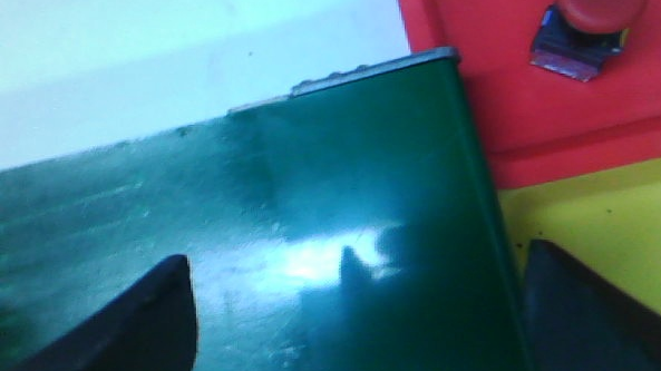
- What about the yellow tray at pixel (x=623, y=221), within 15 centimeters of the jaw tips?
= no
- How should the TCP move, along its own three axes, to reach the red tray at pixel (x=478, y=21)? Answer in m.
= 0.070 right, then 0.022 up, then 0.235 forward
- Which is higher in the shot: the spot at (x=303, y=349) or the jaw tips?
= the jaw tips
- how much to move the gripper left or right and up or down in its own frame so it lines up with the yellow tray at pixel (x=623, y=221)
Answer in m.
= 0.142 right, then 0.074 down
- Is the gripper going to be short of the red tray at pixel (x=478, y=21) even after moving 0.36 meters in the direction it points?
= no
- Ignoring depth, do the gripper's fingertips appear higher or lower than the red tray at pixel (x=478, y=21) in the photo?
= lower
